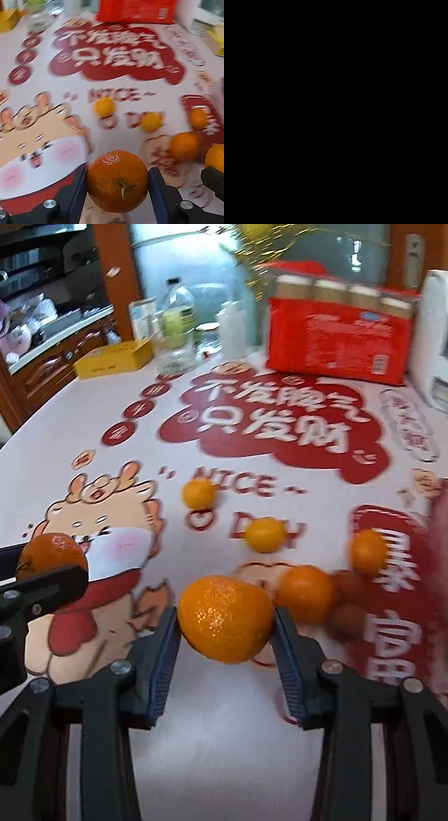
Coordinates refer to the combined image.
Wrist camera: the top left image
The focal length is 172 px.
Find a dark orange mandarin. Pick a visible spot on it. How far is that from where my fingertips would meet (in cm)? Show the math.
Where the fingertips would meet: at (115, 173), depth ≈ 13.1 cm
Dark orange mandarin: at (118, 180), depth ≈ 9.8 cm
Forward = object depth − fingertip depth = 9.8 − 13.1 = -3.3 cm
Right of the fingertips ≈ 0.2 cm
Down from the fingertips ≈ -0.4 cm
Distance = √(forward² + right² + down²) = √((-3.3)² + 0.2² + (-0.4)²) = 3.3 cm
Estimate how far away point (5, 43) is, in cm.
36.7
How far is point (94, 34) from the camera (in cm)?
41.4
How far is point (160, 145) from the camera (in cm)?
26.7
